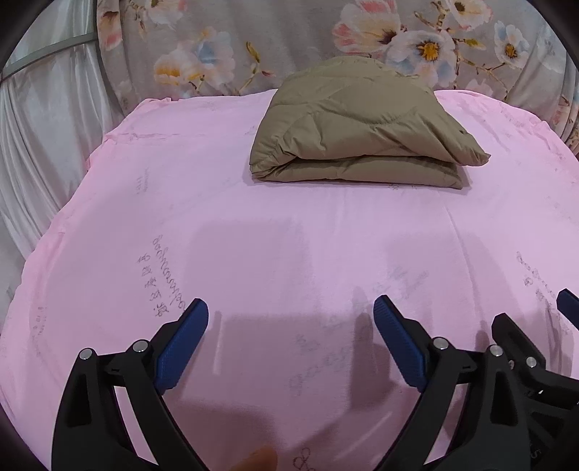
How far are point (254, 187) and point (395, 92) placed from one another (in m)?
0.192

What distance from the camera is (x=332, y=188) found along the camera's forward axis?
214 mm

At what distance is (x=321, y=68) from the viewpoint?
0.876ft

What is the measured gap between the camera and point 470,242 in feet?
0.467

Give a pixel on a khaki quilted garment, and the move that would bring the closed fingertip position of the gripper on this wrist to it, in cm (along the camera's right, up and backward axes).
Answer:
[362,134], offset (6.5, 12.5, -4.8)

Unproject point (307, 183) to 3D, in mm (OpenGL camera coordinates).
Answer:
(18, 53, -226)

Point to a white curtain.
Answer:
[43, 127]

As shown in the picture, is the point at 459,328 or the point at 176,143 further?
the point at 176,143

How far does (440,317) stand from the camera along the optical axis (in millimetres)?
109

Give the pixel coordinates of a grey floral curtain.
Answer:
(253, 44)

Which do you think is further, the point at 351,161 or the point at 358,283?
the point at 351,161

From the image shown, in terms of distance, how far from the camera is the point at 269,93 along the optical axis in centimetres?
50.3

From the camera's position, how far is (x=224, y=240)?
0.184 m

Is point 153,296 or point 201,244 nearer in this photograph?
point 153,296

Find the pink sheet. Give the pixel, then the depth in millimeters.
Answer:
(275, 232), 182 millimeters

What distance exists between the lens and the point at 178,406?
0.301ft

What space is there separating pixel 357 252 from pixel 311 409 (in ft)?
0.357

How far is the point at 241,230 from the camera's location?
0.189 metres

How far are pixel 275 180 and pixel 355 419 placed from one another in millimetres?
221

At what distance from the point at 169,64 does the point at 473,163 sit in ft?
2.484

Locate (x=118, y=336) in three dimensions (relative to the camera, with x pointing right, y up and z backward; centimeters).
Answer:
(-14.1, -8.4, -12.9)
